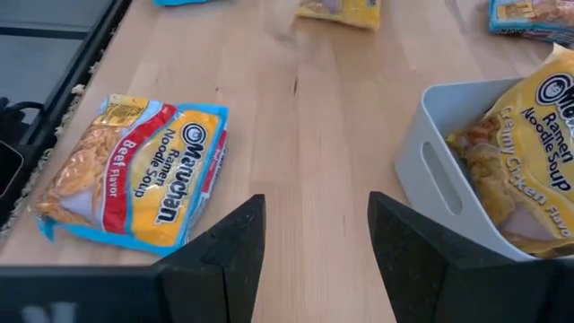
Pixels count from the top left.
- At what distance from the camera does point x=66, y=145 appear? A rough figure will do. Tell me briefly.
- 278 mm.
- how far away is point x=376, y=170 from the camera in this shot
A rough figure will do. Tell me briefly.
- About 283 mm from the camera.
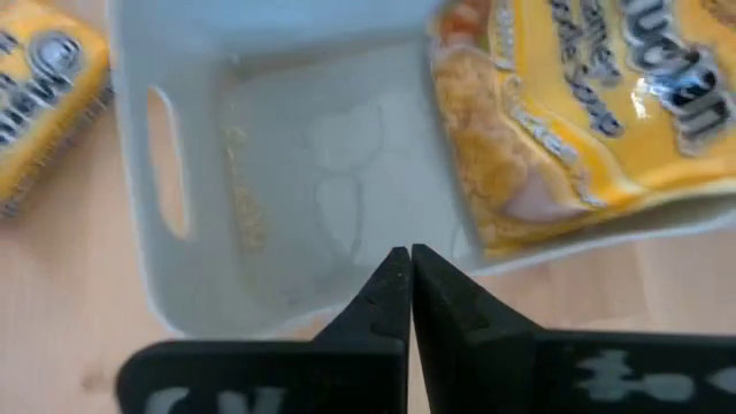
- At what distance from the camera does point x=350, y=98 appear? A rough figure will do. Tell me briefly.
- 206 mm.
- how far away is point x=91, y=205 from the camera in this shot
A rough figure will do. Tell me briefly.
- About 194 mm from the camera.
